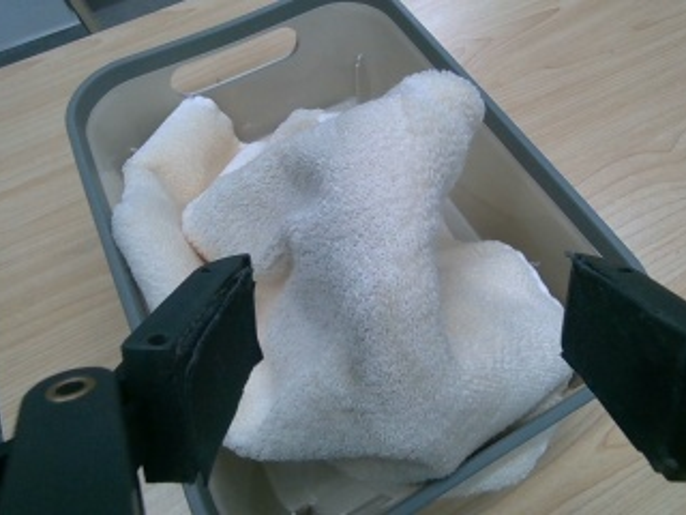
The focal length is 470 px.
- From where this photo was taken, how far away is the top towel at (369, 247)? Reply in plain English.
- Roughly 136mm.
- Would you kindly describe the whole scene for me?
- A grey plastic bin with a handle opening sits on a light wood-grain surface, with crumpled white, fluffy towels inside it. Two dark gripper fingers reach in from the left and right sides of the view.
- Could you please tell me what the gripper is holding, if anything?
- Nothing, its jaws are open.
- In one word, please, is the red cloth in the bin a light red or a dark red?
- White.
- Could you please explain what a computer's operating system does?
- An operating system manages a computer's hardware and lets other programs run on it.
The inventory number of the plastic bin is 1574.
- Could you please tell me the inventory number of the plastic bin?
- It is 1574.
